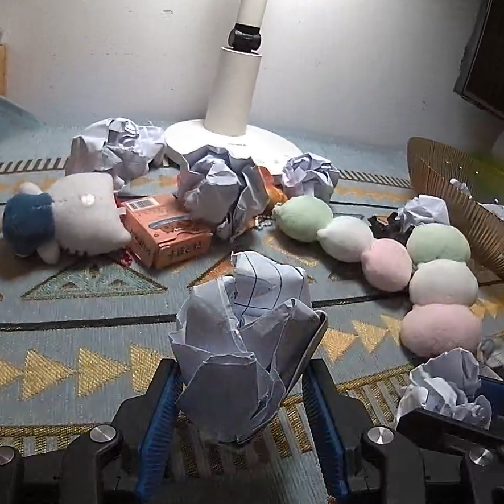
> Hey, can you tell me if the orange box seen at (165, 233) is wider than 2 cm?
yes
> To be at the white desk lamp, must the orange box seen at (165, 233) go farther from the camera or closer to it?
farther
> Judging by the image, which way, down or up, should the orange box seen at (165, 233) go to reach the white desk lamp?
up
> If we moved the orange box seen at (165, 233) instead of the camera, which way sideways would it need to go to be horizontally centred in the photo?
right
